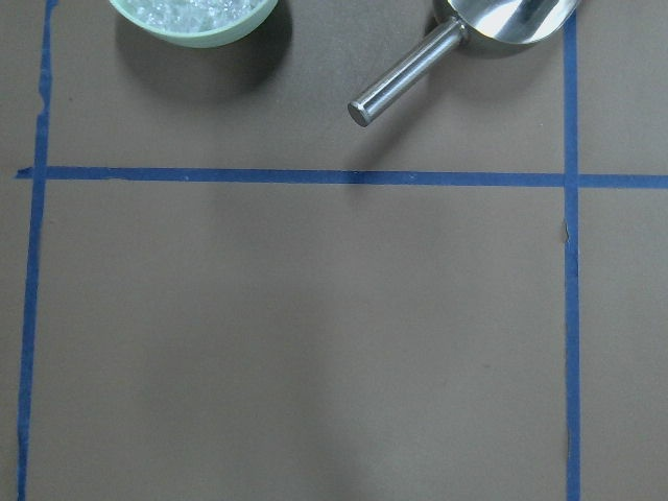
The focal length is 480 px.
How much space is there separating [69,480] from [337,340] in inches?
8.69

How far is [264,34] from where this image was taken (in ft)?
1.208

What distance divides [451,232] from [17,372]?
33.8 centimetres

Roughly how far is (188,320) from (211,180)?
0.106m

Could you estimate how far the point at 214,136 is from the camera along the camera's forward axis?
14.34 inches

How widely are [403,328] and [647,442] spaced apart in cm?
19.5

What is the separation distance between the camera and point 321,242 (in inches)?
14.15

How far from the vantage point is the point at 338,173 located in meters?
0.362

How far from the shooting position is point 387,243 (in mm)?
359

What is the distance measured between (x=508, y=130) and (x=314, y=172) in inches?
5.87

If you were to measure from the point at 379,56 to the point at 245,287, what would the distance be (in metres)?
0.201

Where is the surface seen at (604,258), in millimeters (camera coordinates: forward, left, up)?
(357, -199, -7)

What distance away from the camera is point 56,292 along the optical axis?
359 millimetres

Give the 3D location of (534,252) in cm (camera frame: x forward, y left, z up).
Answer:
(35.7, -14.8, -0.2)

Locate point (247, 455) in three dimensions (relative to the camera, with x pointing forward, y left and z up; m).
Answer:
(0.351, 0.064, -0.150)

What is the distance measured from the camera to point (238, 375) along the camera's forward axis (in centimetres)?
35.4

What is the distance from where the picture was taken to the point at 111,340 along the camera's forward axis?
1.169 feet

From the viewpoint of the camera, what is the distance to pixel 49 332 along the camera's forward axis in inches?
14.06
